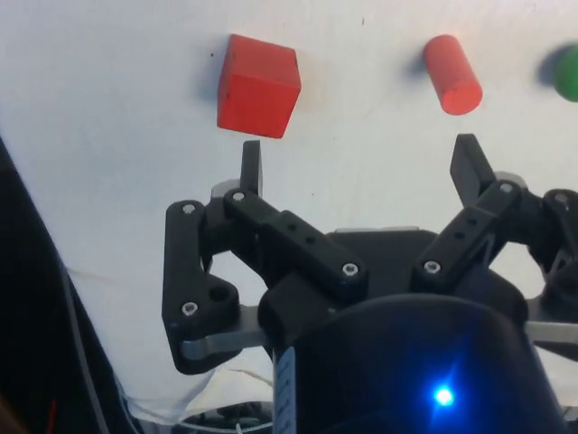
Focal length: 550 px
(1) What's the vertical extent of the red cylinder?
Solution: Approx. 0.062 meters.
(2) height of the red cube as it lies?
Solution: Approx. 0.052 meters.
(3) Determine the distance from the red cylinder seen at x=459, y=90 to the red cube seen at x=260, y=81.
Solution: Approx. 0.137 meters.
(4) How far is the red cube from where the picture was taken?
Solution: Approx. 0.375 meters.
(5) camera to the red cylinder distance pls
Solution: Approx. 0.382 meters.
